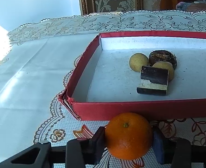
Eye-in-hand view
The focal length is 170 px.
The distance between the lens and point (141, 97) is 8.4 inches.
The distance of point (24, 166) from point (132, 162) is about 4.2 inches.
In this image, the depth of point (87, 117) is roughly 7.2 inches.
